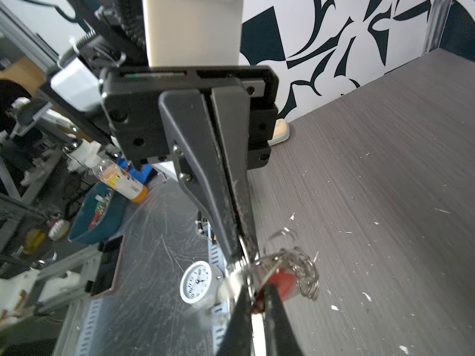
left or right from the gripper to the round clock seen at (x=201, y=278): left
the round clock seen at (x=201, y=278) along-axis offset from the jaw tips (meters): 0.240
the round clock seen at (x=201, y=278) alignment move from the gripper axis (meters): left by 0.122 and down by 0.294
